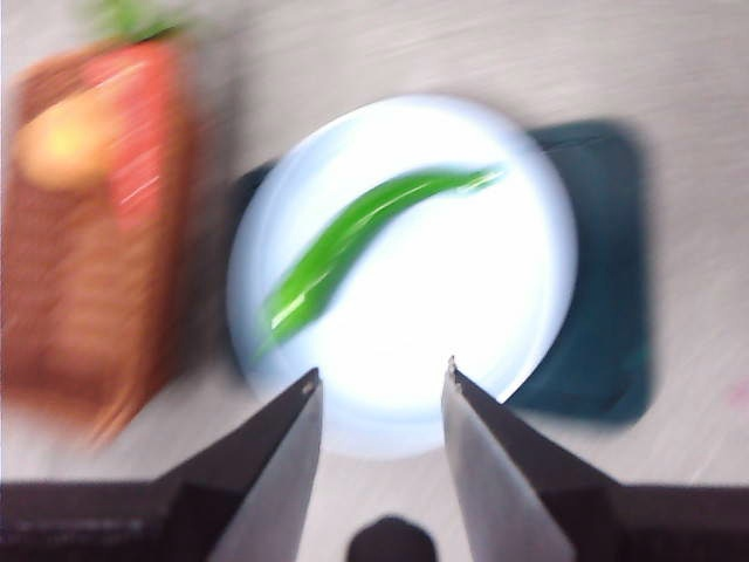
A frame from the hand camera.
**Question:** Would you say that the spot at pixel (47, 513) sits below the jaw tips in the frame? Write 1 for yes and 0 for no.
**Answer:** 1.

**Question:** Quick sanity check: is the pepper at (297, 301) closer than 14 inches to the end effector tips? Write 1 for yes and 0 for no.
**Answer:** 1

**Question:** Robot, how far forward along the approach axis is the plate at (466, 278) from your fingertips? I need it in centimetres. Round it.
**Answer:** 18 centimetres more.

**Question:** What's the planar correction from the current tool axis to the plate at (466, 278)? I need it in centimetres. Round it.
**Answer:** The gripper should go 5 centimetres right and 4 centimetres down.

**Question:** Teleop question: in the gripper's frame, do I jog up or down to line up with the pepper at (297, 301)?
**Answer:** Shift down.

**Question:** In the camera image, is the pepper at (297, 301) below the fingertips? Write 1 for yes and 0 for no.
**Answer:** 0.

